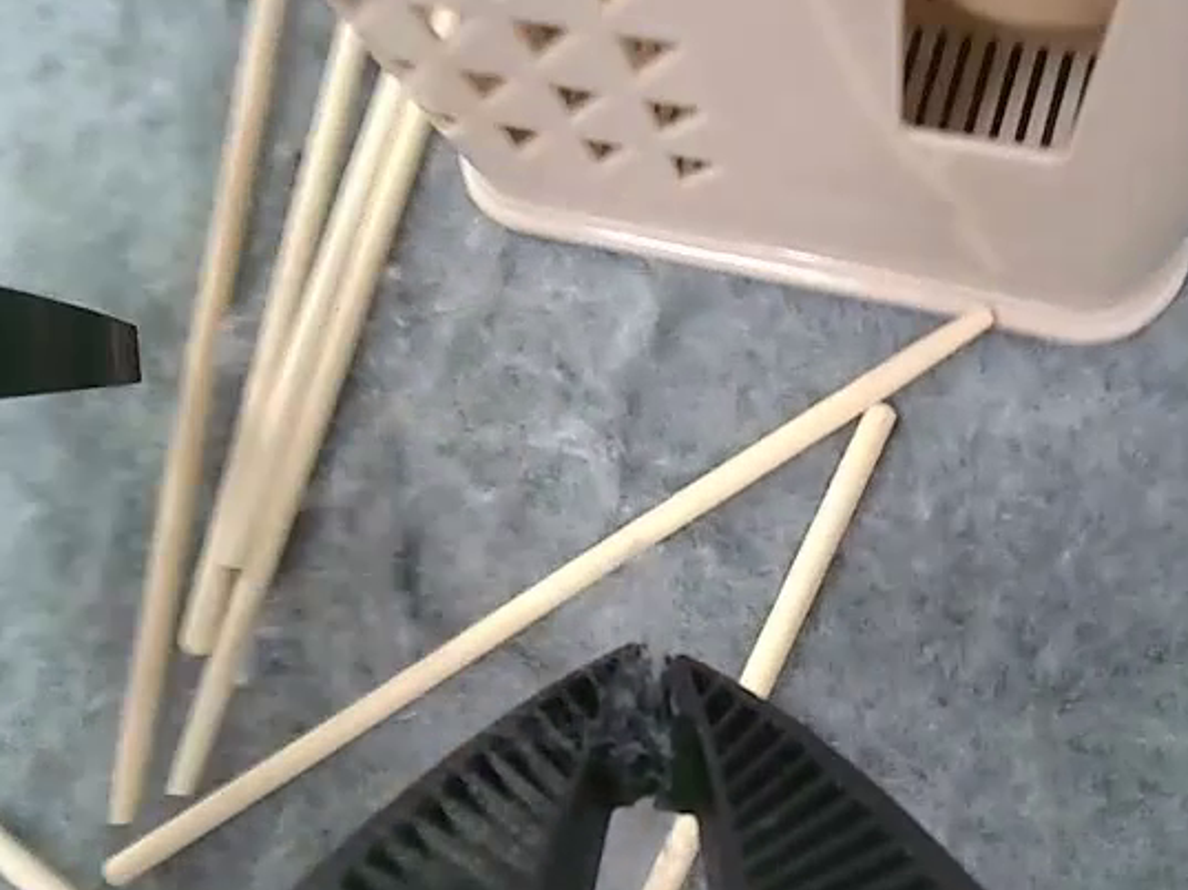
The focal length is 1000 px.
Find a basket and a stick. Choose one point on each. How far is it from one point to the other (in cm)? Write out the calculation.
Basket: pixel (1020, 153), depth ~ 14.0 cm
Stick: pixel (921, 355), depth ~ 18.4 cm
Difference in the image plane ~ 2.1 cm
Depth difference = 18.4 - 14.0 = 4.4 cm
Straight-line distance = sqrt(difference in the image plane**2 + depth difference**2) = sqrt(2.1**2 + 4.4**2) = 4.9 cm
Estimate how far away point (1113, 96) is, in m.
0.122
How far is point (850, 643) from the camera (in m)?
0.180
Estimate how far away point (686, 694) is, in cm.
12.6
